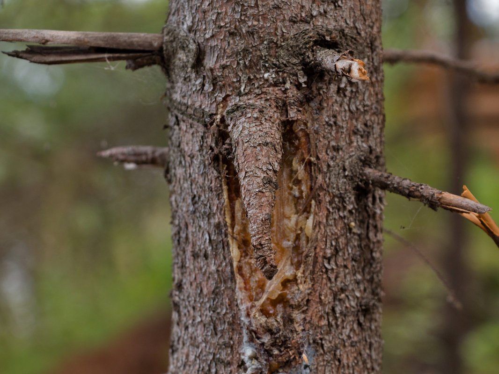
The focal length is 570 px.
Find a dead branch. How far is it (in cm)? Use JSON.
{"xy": [423, 193], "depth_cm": 39.2}
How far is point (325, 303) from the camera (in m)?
0.43
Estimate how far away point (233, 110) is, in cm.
40.8
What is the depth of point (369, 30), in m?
0.45
